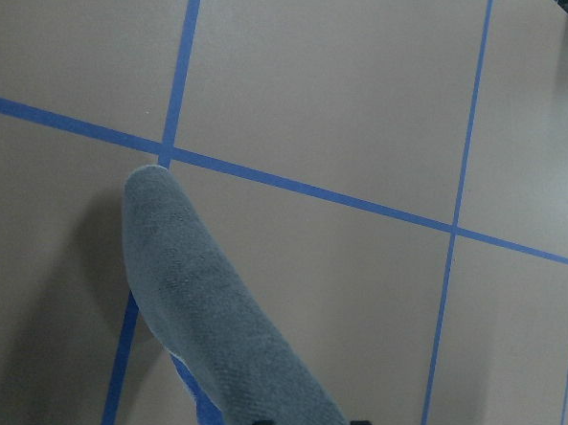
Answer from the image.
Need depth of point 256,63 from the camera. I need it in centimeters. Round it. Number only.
40

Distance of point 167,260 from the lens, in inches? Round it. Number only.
9

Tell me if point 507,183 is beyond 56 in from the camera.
nope

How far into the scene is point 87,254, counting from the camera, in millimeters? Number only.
330

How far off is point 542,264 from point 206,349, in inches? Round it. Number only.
27

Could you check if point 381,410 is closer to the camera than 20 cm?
nope

